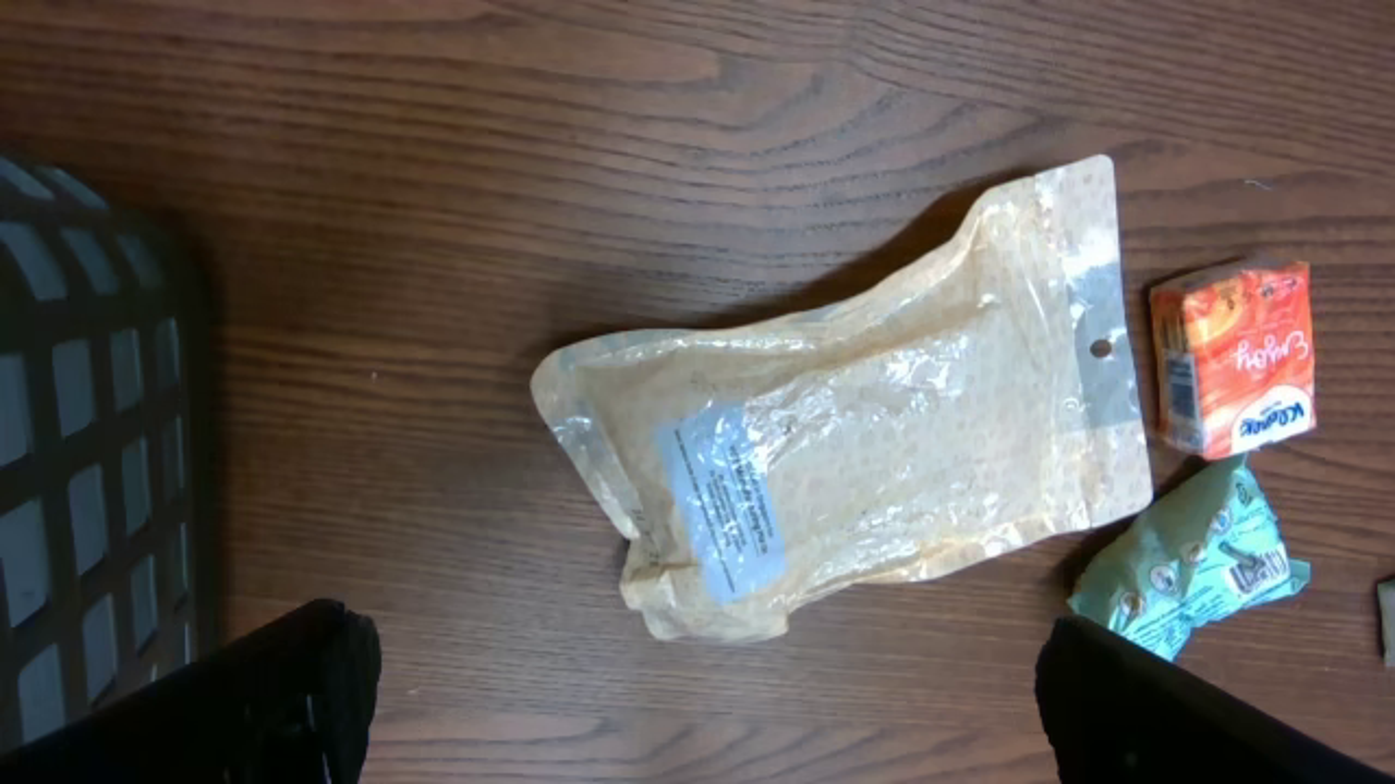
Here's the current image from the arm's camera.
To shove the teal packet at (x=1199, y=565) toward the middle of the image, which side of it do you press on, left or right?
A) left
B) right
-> B
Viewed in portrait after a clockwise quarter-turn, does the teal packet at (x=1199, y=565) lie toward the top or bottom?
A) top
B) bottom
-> B
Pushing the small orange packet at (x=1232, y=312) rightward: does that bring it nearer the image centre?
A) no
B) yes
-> A
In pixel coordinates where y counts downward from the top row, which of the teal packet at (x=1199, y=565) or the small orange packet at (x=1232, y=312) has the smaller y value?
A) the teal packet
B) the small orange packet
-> B
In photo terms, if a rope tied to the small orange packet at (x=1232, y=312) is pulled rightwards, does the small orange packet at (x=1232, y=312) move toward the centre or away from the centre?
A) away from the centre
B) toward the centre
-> A
